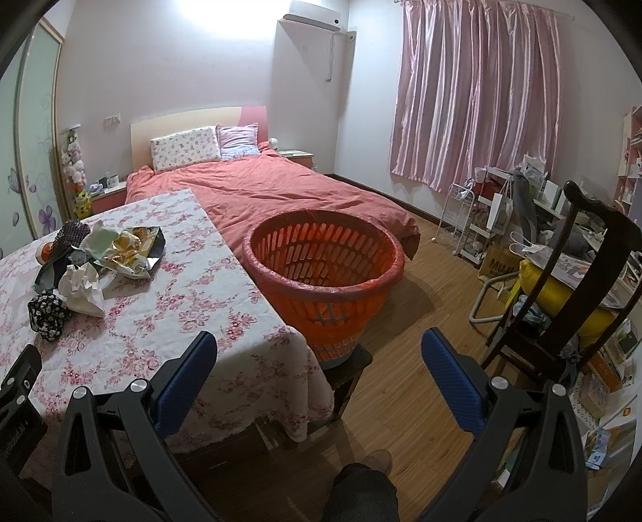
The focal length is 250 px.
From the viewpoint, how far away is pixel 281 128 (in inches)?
101.00

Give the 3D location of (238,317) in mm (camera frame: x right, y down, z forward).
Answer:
(-86, 58, 245)

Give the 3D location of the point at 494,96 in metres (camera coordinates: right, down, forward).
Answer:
(1.482, -1.418, 1.360)

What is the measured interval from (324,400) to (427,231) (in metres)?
2.159

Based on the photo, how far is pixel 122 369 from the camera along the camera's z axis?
16.3 cm

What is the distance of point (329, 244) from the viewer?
53.4 centimetres

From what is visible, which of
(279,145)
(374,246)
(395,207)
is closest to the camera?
(374,246)

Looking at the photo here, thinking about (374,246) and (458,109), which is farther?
(458,109)

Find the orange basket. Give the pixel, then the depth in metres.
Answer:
[325, 277], 0.570 metres

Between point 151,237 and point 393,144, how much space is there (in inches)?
103.46

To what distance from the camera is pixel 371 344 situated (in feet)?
3.587

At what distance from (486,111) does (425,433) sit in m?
2.343

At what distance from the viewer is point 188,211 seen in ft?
1.478

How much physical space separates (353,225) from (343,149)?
2968 mm

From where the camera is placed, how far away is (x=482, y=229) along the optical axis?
65.28 inches

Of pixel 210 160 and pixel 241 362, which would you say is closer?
pixel 241 362

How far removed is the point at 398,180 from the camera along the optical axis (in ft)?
8.506

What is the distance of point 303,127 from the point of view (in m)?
2.731
